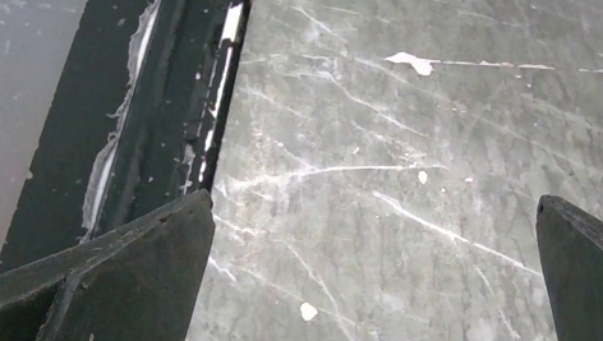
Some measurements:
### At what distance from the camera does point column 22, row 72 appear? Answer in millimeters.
424 millimeters.

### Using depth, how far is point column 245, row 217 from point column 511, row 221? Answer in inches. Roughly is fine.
roughly 6 inches

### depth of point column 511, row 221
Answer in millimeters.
It's about 325 millimeters away.

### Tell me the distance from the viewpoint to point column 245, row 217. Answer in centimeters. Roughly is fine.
The camera is 36 centimeters from point column 245, row 217.

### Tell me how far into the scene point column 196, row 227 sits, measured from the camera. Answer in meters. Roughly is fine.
Looks like 0.14 meters.

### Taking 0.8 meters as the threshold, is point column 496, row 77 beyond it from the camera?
No

